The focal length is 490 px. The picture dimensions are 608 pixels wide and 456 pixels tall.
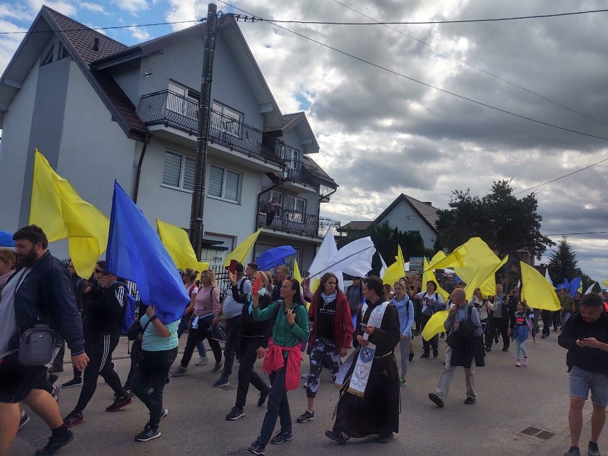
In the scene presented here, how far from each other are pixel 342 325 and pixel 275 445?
173 cm

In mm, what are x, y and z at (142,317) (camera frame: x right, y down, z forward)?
(-1759, 971, 5332)

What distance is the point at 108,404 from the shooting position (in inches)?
243

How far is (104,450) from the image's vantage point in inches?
183

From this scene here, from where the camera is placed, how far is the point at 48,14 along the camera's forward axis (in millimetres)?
17875

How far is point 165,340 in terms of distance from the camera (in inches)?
201

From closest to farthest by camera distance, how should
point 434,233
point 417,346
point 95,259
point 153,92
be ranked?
point 95,259
point 417,346
point 153,92
point 434,233

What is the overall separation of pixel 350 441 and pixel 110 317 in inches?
118

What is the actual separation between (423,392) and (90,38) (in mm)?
18324

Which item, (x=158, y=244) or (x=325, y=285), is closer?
(x=158, y=244)

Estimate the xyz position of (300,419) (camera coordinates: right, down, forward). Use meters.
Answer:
(-0.04, 2.29, 5.86)

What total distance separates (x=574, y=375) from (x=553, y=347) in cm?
1157

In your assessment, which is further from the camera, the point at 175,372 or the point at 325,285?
the point at 175,372

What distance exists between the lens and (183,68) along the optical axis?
17.9m

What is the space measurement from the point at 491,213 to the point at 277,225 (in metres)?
15.9

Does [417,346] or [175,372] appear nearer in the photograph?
[175,372]

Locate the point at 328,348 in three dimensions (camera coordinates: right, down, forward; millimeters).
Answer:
(316, 1547, 6285)

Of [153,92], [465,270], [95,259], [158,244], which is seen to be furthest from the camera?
[153,92]

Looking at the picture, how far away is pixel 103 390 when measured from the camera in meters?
6.77

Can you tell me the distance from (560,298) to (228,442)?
641 inches

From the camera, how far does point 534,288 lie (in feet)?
35.0

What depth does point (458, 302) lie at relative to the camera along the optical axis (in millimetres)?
7484

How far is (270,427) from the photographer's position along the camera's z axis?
4676 millimetres
